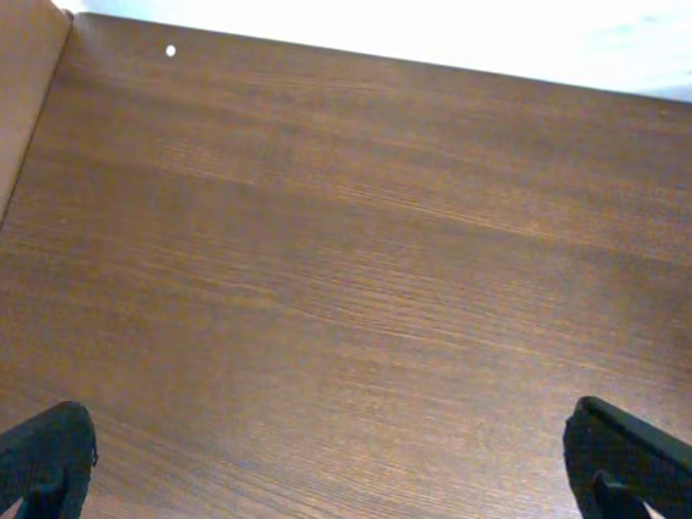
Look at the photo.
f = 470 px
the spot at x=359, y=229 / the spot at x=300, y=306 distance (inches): 3.2
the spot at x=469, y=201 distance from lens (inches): 16.0
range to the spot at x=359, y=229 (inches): 15.9
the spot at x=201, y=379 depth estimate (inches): 15.1
